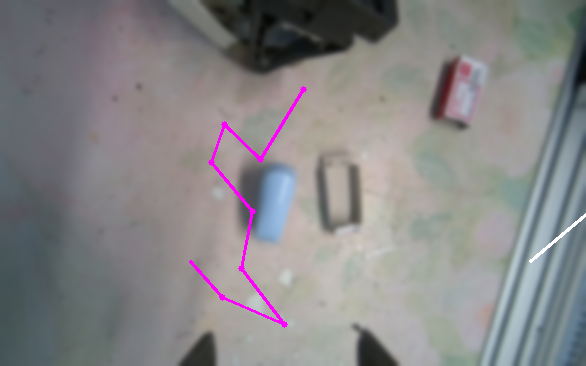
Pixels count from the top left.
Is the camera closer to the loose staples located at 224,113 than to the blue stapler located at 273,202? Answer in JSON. {"answer": false}
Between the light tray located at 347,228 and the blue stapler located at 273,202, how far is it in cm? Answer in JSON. {"answer_cm": 7}
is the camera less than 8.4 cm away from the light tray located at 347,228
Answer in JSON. {"answer": false}
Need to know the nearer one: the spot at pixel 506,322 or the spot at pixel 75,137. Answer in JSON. {"answer": "spot at pixel 75,137"}
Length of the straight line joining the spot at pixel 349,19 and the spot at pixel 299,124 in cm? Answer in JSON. {"answer_cm": 10}
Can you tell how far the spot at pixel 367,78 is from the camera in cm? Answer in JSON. {"answer_cm": 22}
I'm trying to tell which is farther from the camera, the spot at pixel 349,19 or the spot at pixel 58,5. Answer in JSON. {"answer": "spot at pixel 58,5"}
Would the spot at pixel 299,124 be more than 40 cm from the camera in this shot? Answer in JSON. {"answer": false}
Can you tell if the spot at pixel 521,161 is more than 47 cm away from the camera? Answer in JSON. {"answer": false}
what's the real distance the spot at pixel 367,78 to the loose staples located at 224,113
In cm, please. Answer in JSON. {"answer_cm": 13}
